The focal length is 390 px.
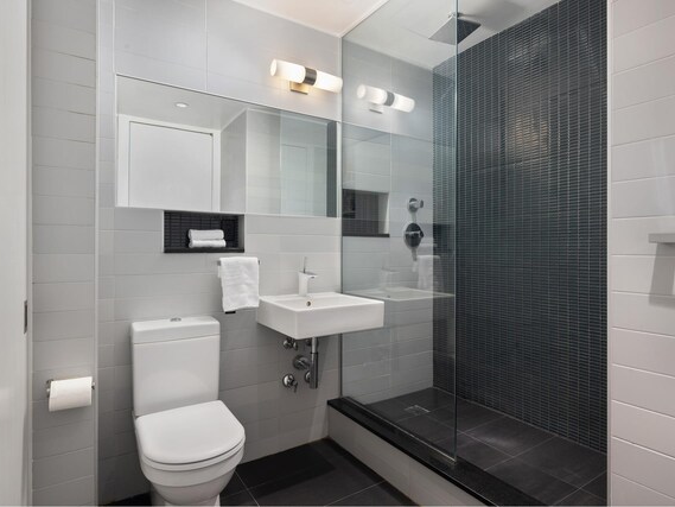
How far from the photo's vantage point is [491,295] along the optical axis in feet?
8.86

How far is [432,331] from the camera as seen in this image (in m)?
2.16

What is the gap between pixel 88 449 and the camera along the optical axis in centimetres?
146

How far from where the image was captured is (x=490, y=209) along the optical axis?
8.83ft

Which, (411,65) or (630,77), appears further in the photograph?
(411,65)

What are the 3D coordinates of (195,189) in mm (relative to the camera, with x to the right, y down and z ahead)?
(-789, -355, 2154)

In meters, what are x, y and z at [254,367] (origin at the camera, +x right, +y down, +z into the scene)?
(-0.49, 0.67, 2.29)

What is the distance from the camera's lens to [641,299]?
1209 mm

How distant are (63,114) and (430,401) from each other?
2.16 metres

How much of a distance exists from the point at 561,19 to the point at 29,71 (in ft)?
8.85

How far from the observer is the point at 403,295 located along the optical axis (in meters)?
2.28

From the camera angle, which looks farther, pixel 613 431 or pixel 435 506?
pixel 435 506

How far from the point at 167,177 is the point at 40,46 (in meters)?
0.81

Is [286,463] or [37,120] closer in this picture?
[37,120]

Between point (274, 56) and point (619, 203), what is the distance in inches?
79.6

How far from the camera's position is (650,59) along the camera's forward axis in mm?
1181

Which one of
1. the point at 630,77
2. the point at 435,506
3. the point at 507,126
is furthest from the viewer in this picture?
the point at 507,126

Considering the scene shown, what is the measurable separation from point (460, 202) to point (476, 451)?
162cm

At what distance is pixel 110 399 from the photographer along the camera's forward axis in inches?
74.6

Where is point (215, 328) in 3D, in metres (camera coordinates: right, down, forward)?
(-0.62, 0.38, 1.99)

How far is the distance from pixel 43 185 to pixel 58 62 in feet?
1.45

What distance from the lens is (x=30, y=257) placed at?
1330 millimetres

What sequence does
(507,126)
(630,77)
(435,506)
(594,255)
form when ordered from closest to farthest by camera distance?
(630,77)
(435,506)
(594,255)
(507,126)
